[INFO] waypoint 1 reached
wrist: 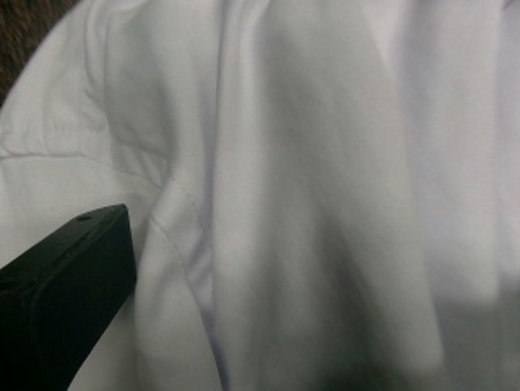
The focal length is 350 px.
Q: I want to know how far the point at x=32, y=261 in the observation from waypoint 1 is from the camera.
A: 6.7 centimetres
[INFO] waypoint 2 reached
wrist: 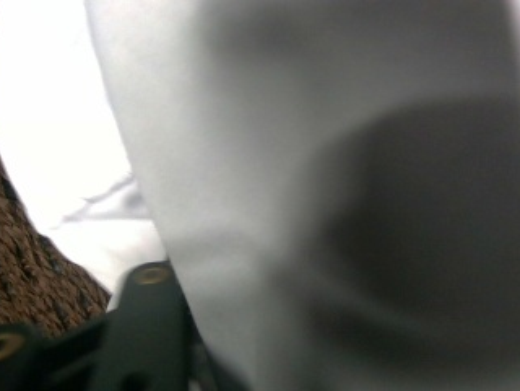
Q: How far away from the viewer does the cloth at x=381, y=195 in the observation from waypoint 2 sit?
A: 8.6 centimetres
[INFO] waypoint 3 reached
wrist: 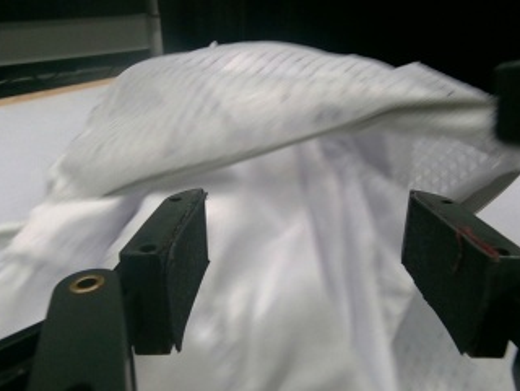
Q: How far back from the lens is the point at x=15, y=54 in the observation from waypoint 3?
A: 134.1 centimetres
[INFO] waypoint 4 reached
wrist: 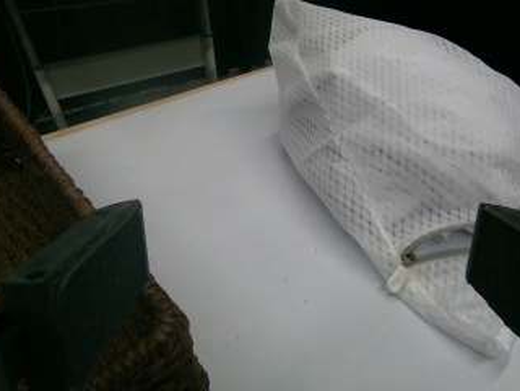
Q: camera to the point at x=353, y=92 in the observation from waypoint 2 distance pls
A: 8.6 centimetres
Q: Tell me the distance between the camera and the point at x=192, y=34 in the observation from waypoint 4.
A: 166.0 centimetres
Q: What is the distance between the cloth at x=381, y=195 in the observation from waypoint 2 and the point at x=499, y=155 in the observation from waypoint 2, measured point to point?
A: 3.2 centimetres
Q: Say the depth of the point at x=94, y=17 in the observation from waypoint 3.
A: 142.1 centimetres
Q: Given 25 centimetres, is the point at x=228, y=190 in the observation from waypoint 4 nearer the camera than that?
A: no
